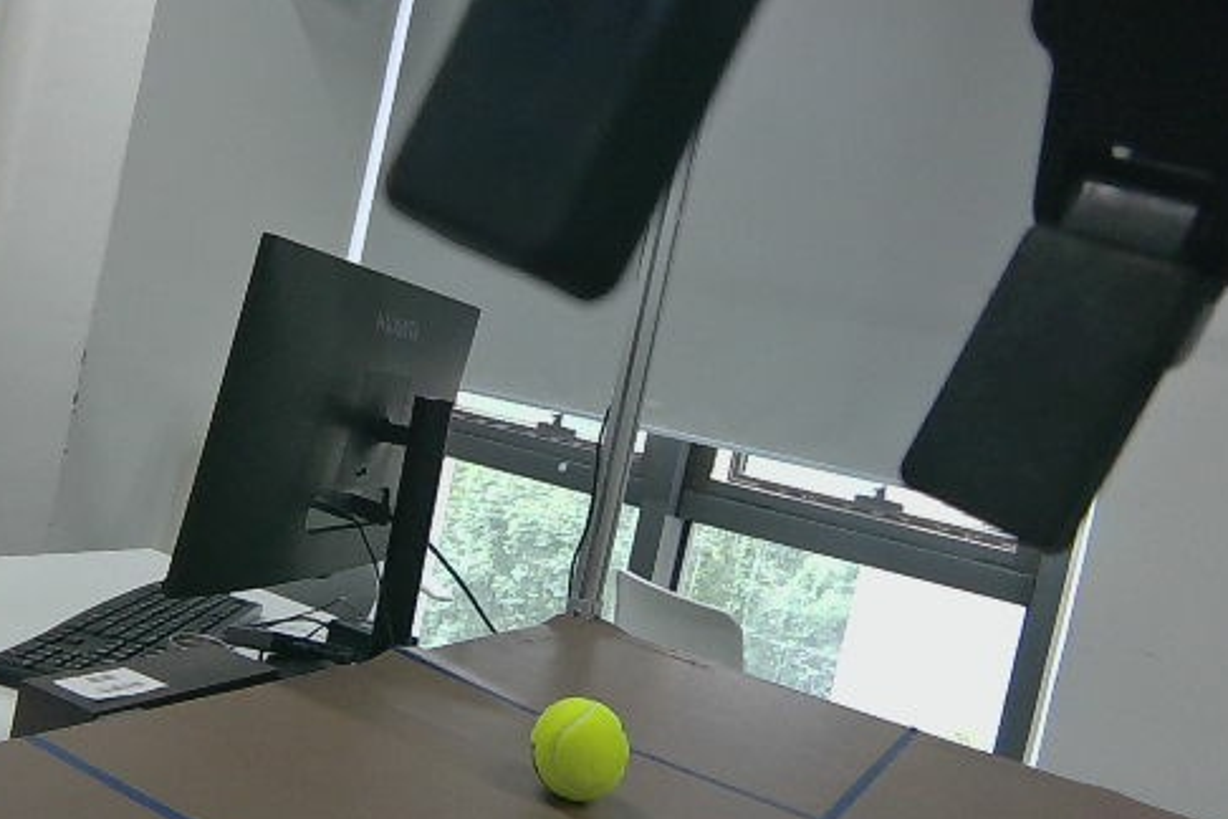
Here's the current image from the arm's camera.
In reality, the Wilson tennis ball near column 579, row 736 is 67 mm wide.
The depth of the Wilson tennis ball near column 579, row 736 is 786 mm.
